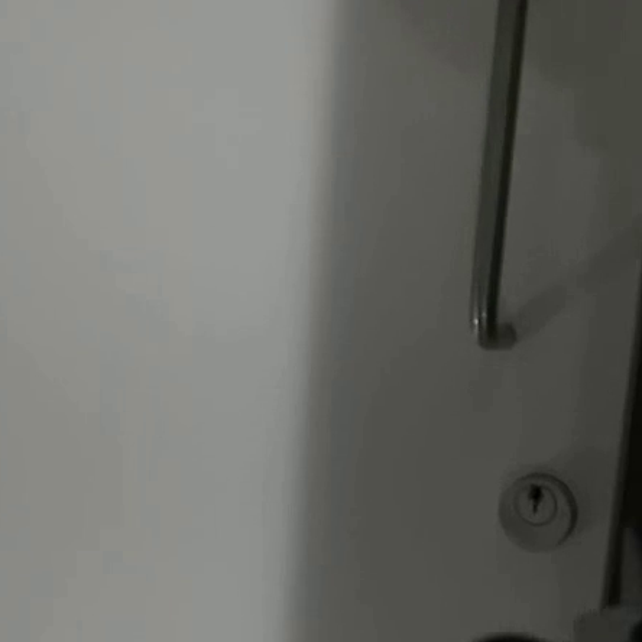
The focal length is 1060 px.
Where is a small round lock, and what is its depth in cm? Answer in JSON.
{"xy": [542, 514], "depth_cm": 32.4}
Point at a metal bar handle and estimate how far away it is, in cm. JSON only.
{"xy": [498, 151], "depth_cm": 29.7}
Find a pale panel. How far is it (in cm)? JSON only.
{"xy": [10, 415], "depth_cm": 36.1}
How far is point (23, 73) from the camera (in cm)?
33.5
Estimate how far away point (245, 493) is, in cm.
34.8
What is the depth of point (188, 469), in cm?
35.0
